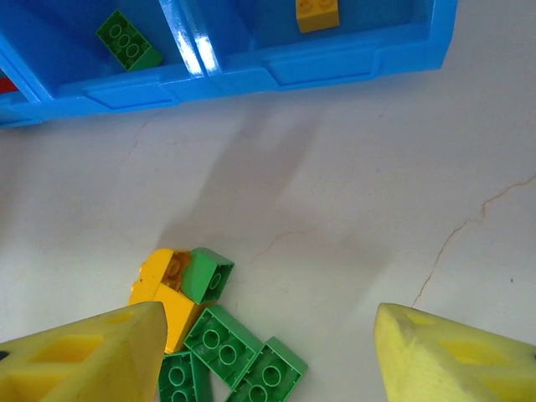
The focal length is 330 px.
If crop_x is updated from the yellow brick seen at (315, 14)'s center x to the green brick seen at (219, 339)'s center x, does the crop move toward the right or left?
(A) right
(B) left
B
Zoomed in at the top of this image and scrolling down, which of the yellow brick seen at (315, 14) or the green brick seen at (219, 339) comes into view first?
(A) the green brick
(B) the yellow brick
B
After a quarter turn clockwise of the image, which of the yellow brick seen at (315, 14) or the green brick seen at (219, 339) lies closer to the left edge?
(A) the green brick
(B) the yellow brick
A
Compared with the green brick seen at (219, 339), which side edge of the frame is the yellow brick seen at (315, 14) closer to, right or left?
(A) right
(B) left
A
